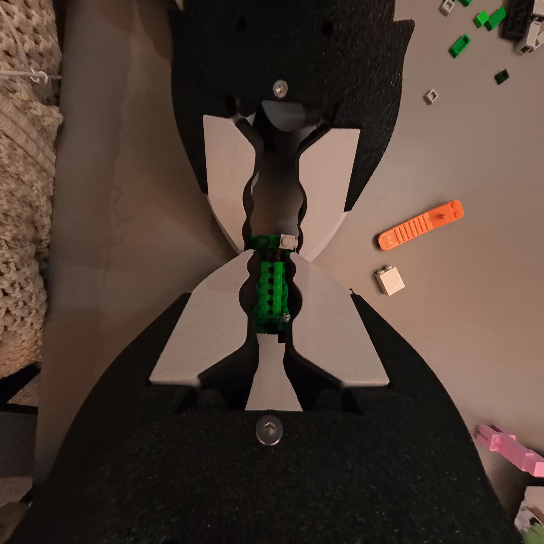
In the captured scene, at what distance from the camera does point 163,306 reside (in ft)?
0.585

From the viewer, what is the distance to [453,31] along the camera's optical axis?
0.181 metres

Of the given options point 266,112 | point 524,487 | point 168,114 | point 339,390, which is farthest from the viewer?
point 524,487

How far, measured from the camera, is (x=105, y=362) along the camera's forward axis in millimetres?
177

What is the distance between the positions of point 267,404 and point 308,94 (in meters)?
0.213

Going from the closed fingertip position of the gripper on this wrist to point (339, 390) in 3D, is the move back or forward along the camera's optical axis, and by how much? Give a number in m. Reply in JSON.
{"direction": "back", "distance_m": 0.081}

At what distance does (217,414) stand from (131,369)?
0.031 metres

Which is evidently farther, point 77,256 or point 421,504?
point 77,256

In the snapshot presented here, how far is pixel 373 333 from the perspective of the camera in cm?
7.7

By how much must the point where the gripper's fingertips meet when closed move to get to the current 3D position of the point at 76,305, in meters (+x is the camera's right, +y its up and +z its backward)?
(-0.146, -0.035, -0.028)

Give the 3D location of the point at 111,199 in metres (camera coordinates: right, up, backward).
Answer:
(-0.117, 0.053, -0.167)

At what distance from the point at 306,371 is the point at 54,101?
0.235 meters

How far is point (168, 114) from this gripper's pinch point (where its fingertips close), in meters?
0.130

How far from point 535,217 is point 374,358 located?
0.851 ft

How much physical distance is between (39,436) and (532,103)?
485 millimetres

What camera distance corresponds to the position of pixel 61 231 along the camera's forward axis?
16.5 cm

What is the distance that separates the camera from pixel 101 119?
161 millimetres

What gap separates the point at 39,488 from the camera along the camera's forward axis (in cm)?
18.1

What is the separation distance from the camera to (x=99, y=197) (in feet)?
0.543

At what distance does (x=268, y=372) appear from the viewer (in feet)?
0.634

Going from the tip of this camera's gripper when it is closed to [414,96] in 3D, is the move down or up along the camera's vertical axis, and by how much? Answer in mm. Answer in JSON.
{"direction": "up", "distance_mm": 131}

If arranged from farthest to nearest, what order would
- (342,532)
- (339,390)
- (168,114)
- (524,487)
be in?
1. (524,487)
2. (168,114)
3. (339,390)
4. (342,532)

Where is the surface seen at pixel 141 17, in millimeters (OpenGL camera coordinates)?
(-90, 175, -157)

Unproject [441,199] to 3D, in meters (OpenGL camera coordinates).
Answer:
(0.145, 0.062, -0.195)

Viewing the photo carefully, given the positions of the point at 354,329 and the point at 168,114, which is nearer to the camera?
the point at 354,329

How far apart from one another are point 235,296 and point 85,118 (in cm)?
17.8

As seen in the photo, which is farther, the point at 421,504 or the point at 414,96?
the point at 414,96
